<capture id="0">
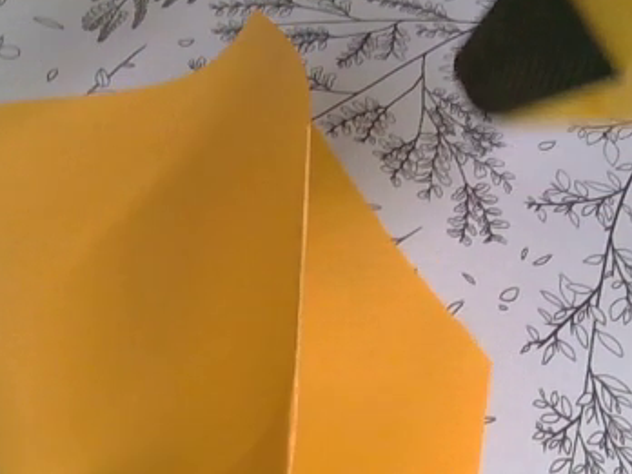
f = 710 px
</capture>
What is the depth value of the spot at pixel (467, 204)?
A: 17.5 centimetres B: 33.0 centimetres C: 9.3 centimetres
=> A
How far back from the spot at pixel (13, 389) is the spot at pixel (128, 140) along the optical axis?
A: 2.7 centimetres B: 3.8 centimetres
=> B
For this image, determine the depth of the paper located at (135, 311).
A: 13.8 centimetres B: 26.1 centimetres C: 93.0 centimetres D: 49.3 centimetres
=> A
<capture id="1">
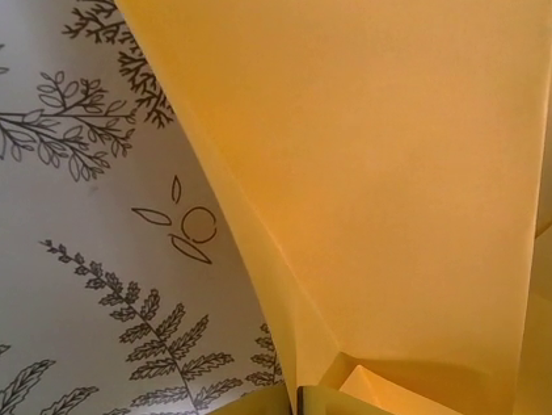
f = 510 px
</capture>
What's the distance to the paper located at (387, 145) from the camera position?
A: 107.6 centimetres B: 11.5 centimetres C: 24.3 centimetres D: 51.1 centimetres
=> B
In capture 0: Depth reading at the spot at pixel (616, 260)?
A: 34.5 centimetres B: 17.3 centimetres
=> B
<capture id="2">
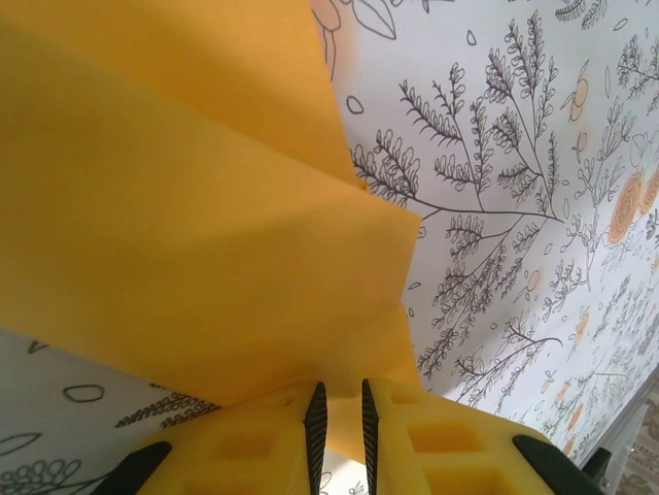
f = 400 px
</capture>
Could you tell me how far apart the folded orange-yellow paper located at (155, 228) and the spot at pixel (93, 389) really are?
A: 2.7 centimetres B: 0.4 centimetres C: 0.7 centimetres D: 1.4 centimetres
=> A
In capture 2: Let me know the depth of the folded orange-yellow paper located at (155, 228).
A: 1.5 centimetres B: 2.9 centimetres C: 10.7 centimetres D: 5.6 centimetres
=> D
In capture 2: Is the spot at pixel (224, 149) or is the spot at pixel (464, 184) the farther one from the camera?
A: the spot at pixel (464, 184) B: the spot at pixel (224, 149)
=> A
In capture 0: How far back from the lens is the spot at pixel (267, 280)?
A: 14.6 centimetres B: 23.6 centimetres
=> A
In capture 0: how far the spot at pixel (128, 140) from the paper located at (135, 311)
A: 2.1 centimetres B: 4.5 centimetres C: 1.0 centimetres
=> B
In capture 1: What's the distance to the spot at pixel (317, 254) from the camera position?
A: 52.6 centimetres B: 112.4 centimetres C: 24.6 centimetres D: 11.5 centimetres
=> D
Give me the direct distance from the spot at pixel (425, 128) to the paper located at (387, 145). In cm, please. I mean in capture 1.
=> 1.1 centimetres
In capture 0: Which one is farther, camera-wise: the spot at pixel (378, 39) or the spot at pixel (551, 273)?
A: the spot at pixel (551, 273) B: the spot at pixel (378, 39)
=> B
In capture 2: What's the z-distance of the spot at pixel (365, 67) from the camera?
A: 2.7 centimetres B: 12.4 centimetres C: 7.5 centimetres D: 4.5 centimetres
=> C
